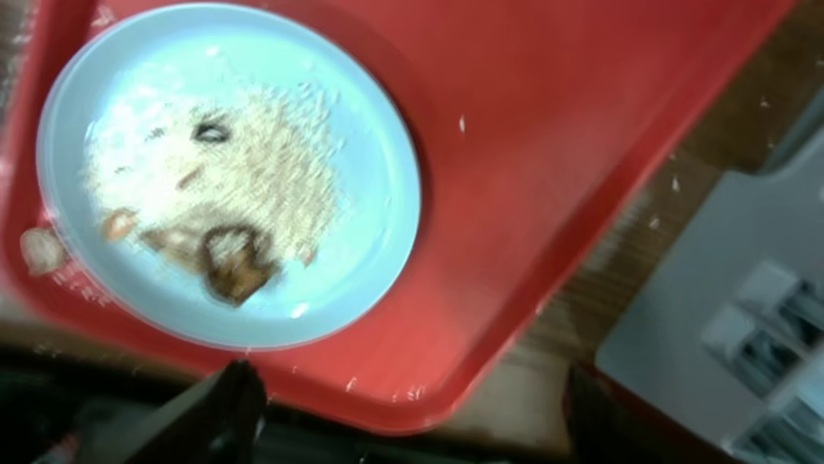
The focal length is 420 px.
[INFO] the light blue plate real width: 19cm
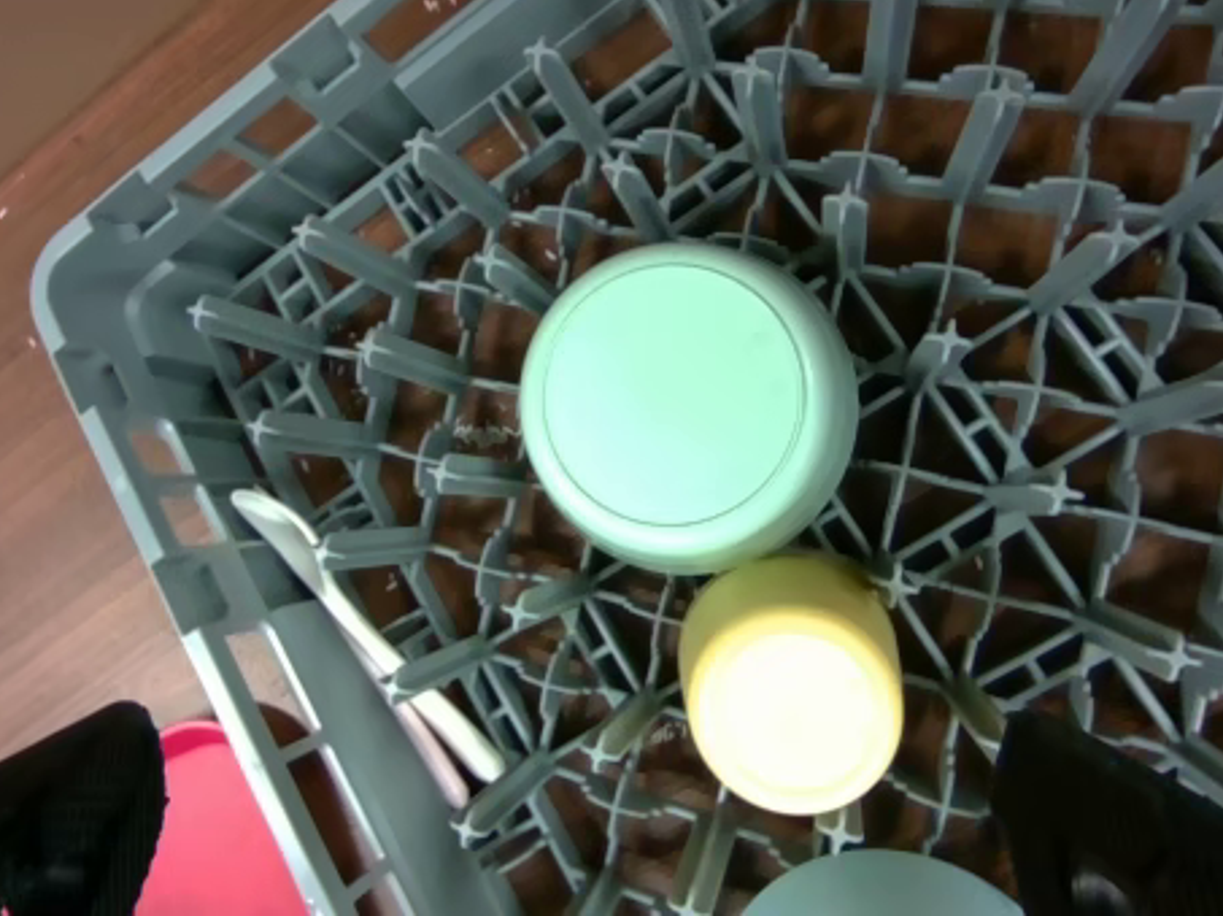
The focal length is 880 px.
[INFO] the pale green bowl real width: 11cm
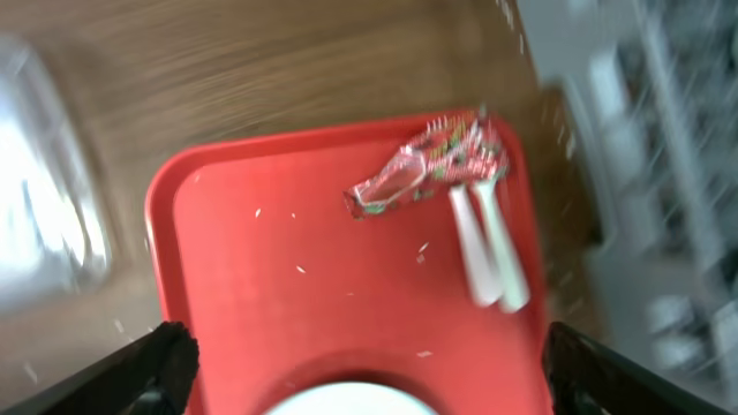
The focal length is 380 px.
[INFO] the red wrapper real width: 5cm
